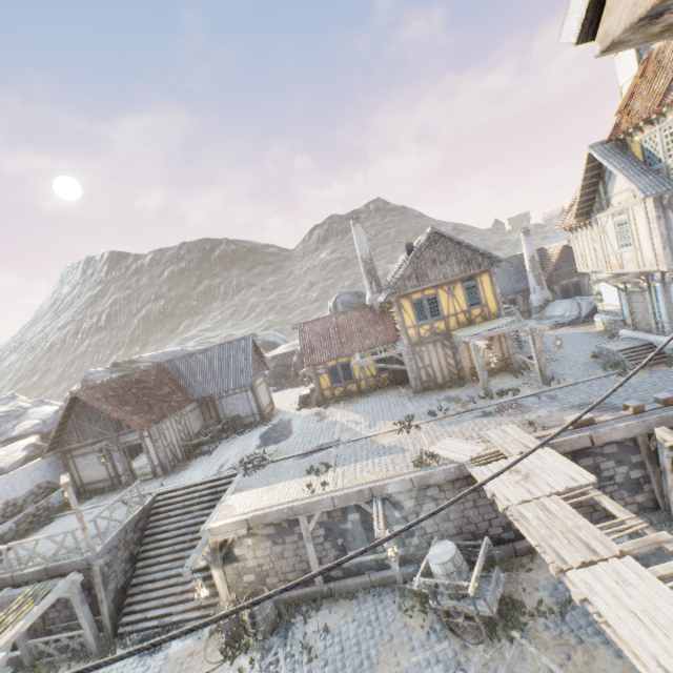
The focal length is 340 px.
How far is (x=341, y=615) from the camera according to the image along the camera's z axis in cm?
1098

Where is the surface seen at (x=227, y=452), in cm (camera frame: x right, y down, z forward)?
(-633, 676, 1956)

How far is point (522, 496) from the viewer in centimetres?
884

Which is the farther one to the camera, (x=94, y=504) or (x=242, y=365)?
(x=242, y=365)

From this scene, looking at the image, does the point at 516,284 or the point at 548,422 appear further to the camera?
the point at 516,284

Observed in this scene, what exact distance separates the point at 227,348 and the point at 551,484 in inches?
824

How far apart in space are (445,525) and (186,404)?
1711 centimetres

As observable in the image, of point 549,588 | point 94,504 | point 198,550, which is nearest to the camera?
point 549,588

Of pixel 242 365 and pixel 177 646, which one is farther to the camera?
pixel 242 365

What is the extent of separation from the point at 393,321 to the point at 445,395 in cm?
612

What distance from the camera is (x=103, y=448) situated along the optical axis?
18844 mm

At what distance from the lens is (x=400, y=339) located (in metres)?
21.6

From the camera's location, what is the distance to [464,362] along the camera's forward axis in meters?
19.2

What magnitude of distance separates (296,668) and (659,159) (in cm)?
2188

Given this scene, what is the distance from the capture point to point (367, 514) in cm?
1192

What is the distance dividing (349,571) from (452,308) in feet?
45.5

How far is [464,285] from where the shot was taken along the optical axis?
1911cm

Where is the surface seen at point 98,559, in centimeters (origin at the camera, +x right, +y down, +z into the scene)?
(-907, 851, 1281)

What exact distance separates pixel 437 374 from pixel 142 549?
17.0 m

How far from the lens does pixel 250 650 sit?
35.1ft

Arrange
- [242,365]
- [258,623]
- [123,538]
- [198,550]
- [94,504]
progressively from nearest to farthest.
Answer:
[258,623]
[198,550]
[123,538]
[94,504]
[242,365]

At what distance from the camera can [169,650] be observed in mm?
11570

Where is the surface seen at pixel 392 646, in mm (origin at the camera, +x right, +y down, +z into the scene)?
(1600, 8808, 9570)
